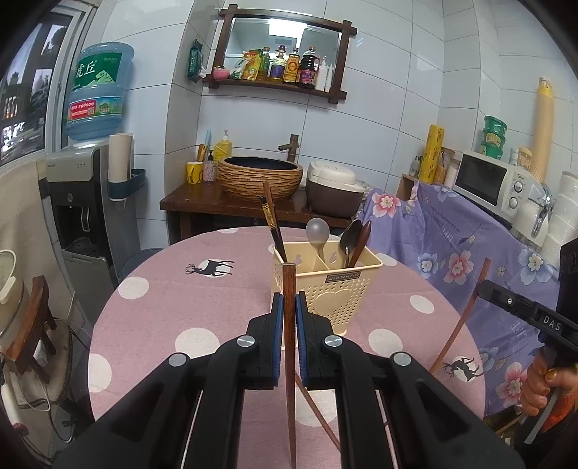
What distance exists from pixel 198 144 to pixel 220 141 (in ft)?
0.41

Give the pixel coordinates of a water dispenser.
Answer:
[83,201]

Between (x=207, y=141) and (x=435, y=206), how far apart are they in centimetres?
124.2

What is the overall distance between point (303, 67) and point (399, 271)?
3.358 feet

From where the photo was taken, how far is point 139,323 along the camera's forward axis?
0.952ft

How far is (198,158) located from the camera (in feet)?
3.49

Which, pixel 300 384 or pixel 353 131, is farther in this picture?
pixel 353 131

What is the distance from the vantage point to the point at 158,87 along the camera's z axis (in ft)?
1.94

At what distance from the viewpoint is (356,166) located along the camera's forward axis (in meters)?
1.23

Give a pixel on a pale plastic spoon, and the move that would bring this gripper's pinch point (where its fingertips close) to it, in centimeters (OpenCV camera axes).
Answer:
(318, 231), offset (4.0, -5.0, 17.6)

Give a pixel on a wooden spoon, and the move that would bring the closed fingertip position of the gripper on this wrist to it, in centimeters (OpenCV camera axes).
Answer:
(361, 243), offset (10.6, -3.3, 18.7)

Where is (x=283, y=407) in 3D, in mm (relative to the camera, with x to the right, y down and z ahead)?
(-8, 213, 227)

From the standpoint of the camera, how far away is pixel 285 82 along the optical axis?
0.91m

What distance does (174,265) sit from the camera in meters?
0.44

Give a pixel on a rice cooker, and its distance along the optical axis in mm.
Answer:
[333,188], 777 mm

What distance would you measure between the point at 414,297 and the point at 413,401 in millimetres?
511

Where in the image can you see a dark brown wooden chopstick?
(288, 324)

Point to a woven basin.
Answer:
(260,177)

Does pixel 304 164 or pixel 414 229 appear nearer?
pixel 414 229

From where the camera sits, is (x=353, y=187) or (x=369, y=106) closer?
(x=353, y=187)

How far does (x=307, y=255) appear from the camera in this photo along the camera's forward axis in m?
0.32

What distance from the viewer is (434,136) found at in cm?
94.5

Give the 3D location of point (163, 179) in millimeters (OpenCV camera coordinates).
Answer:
(-523, -261, 782)
